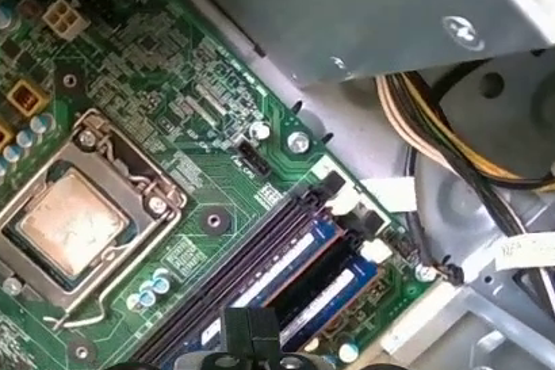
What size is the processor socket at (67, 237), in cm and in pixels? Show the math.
Physical span ≈ 6.6 cm
Edge pixels: (26, 283), (143, 155)
Span in pixels = √((143 − 26)² + (283 − 155)²) = 173 px
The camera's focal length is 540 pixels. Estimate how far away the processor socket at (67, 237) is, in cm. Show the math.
Depth = focal length × physical span / span in pixels = 540 × 6.6 / 173 = 20.6 cm
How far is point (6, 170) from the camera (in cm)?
19.8
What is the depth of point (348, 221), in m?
0.20
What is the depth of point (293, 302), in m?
0.19
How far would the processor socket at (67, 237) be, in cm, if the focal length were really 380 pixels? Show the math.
Depth = focal length × physical span / span in pixels = 380 × 6.6 / 173 = 14.5 cm
